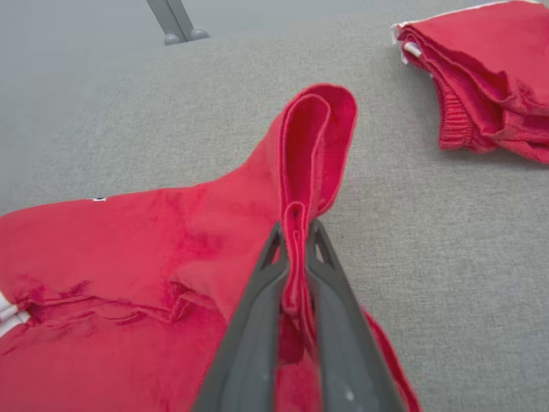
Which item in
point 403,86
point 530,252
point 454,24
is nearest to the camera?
point 530,252

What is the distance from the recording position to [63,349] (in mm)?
187

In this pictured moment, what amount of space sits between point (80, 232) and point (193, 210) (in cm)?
9.6

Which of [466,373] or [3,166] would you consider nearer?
[466,373]

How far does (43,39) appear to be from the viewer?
0.672 metres

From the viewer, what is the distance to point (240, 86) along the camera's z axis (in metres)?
0.285

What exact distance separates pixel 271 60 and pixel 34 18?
0.691 meters

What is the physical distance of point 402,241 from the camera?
0.597 ft

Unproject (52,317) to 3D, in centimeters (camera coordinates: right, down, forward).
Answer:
(-15.5, 7.8, 19.8)

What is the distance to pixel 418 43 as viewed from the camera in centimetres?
20.9

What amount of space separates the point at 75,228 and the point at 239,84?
7.72 inches

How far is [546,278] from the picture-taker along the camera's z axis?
15.6cm

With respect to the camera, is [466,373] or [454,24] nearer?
[466,373]

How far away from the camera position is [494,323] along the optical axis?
15.2 centimetres

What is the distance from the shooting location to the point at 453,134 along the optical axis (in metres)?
0.178

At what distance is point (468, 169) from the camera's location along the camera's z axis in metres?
0.195

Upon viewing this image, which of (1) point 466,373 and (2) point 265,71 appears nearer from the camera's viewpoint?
(1) point 466,373

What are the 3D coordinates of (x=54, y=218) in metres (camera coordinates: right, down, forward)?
(-0.178, 0.010, 0.231)

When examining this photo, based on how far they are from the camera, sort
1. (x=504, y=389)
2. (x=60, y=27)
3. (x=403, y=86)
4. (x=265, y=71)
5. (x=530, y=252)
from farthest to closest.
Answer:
1. (x=60, y=27)
2. (x=265, y=71)
3. (x=403, y=86)
4. (x=530, y=252)
5. (x=504, y=389)

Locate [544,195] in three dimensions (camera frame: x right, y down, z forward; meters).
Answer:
(0.182, -0.007, 0.176)

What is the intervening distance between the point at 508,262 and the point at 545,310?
3.1 cm

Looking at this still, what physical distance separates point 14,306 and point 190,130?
0.187 metres

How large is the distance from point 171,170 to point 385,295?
0.636 ft
